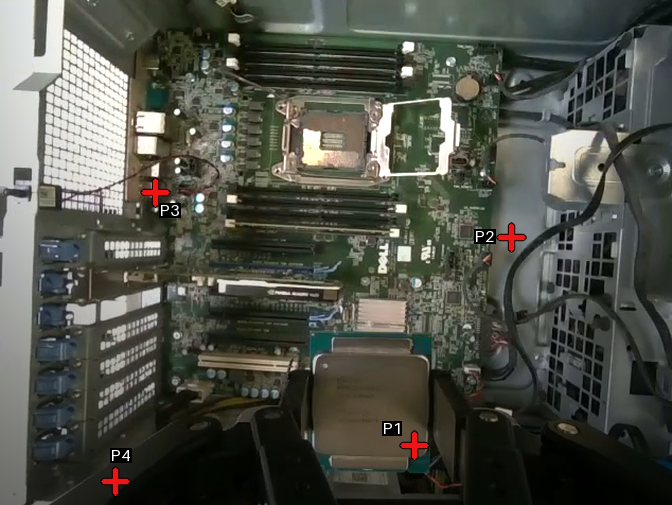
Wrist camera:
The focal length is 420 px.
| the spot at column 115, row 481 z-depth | 8.1 cm |
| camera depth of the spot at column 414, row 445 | 15.4 cm |
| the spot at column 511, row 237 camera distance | 38.3 cm |
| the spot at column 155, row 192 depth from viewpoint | 35.7 cm |
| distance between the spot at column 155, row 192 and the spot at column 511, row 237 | 31.8 cm |
